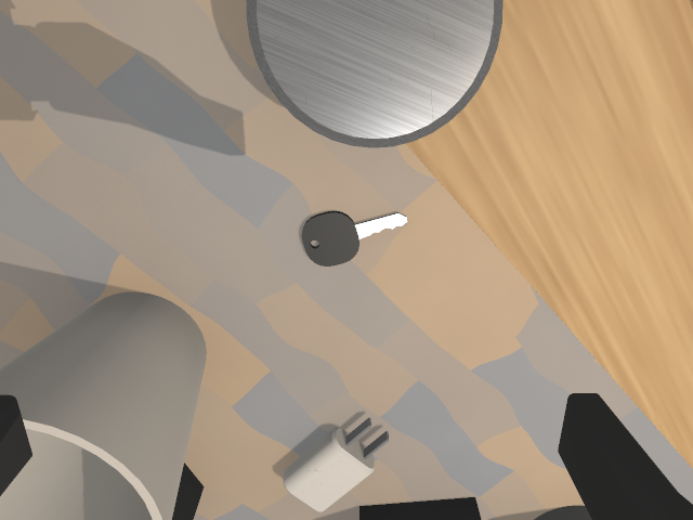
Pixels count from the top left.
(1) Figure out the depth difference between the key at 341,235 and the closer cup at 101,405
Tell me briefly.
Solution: Looks like 6.6 centimetres.
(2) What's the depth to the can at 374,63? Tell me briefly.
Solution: Its depth is about 17.8 centimetres.
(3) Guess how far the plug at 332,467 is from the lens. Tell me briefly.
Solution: Estimated at 27.0 centimetres.
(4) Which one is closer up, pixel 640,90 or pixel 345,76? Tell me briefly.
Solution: That's pixel 345,76.
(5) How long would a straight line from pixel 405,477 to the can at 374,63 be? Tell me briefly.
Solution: Looks like 22.1 centimetres.
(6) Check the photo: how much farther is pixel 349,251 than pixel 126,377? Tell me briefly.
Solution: Looks like 5.1 centimetres.
